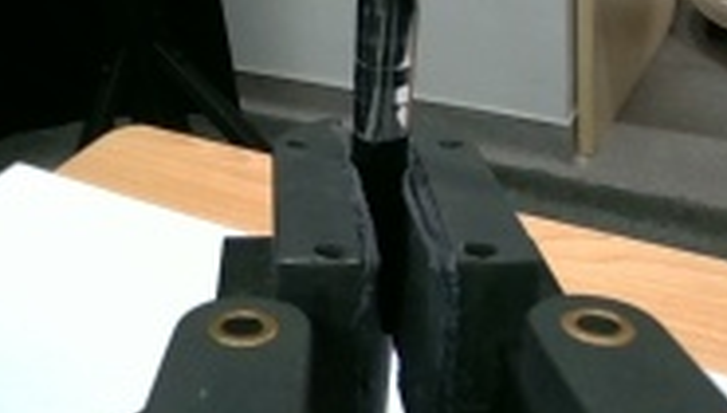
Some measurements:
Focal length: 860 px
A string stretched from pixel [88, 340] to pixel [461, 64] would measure 1.24 m.
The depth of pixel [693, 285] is 0.43 m.
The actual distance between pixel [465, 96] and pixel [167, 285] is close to 1.23 m.
